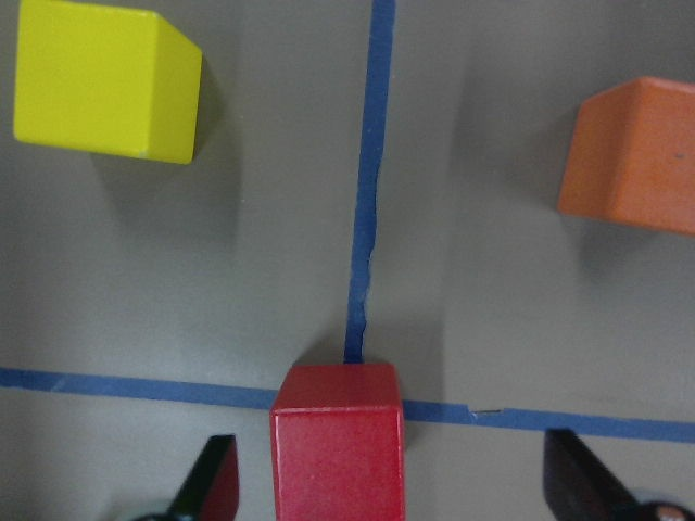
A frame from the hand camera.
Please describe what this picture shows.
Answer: The picture shows a yellow block, an orange block and a red block on a grey surface marked with blue lines, with the gripper's two fingers visible at the bottom edge.
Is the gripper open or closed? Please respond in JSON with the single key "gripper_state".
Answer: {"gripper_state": "open"}
What's the camera depth reading for point (x=601, y=475) (mm)? No need to be exact. Number only.
Answer: 116
How far is point (x=318, y=316) located from the orange block seen at (x=635, y=157) (mm)? No need to be exact. Number only.
Answer: 138
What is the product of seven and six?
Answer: The product of seven and six is forty-two.
Figure out whether point (x=439, y=255) or the orange block seen at (x=635, y=157) is nearer the camera.
Answer: orange block seen at (x=635, y=157)
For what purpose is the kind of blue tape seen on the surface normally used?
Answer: Marking lines or masking surfaces
